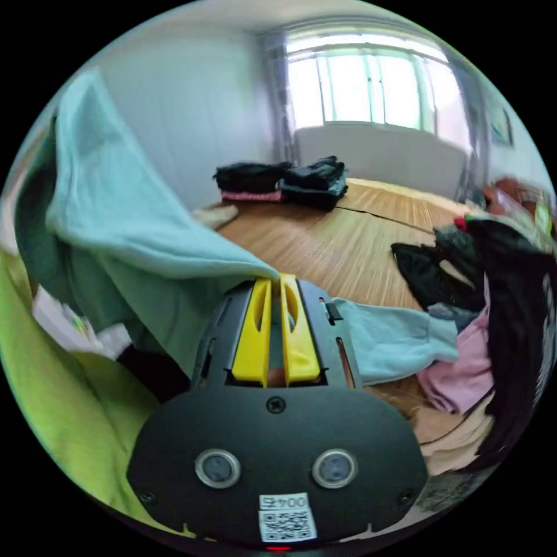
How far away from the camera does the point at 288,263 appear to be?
442 mm

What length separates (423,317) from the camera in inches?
8.74

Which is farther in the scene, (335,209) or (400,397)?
(335,209)

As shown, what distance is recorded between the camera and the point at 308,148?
5.427 ft

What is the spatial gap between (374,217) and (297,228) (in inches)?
13.42

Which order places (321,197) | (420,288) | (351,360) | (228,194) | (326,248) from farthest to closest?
(228,194)
(321,197)
(326,248)
(420,288)
(351,360)

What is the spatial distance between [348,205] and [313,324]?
2.625 feet

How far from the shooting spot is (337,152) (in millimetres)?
1514

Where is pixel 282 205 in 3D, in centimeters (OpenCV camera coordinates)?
(1.0, -39.6, 77.8)

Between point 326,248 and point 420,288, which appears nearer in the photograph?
point 420,288

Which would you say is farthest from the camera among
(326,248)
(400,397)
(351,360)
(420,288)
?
(326,248)

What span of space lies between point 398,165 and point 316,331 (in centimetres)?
217.6

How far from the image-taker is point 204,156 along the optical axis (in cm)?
117.0

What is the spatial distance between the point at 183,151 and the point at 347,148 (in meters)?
1.74

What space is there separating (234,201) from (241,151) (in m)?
1.05

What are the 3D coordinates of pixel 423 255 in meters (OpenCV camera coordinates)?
(0.404, -0.078, 0.349)

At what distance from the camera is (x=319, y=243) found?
1.606 feet

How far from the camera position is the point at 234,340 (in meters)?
0.07

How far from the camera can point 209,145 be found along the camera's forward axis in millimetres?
1142

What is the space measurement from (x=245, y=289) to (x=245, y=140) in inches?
82.63

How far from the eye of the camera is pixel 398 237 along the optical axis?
0.47 metres

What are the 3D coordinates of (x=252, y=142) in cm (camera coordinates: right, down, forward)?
(-32.3, -164.6, 147.0)

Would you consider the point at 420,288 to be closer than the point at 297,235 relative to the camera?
Yes
